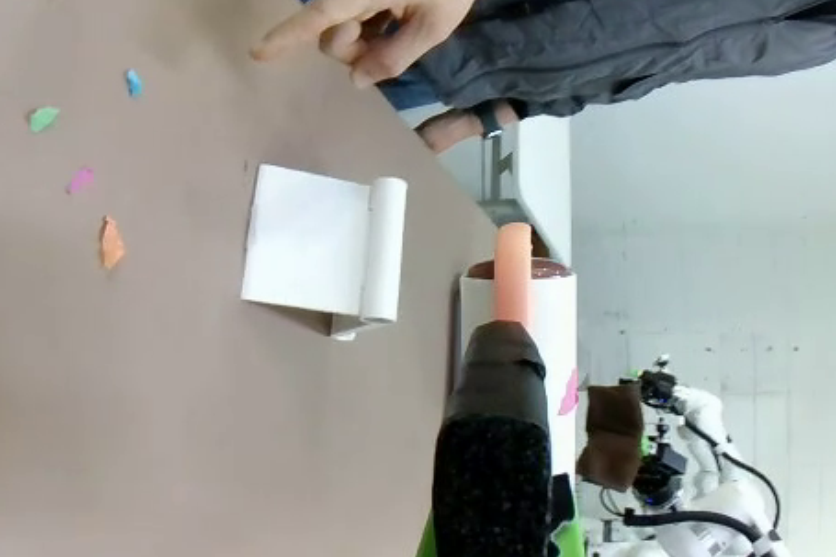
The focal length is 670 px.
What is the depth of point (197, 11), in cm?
39.3
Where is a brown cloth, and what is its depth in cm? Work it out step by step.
Location: (612, 454)
Endpoints: (605, 486), (620, 384)
Size in pixels = √((620 − 605)² + (486 − 384)²) = 103 px
Physical size ≈ 14.7 cm
Distance = focal length × physical size / size in pixels = 670 × 14.7 / 103 = 95.6 cm
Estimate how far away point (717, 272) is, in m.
3.787
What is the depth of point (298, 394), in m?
0.514
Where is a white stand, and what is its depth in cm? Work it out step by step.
Location: (326, 234)
Endpoints: (246, 246), (401, 262)
Size in pixels = √((401 − 246)² + (262 − 246)²) = 156 px
Physical size ≈ 11.1 cm
Distance = focal length × physical size / size in pixels = 670 × 11.1 / 156 = 47.7 cm
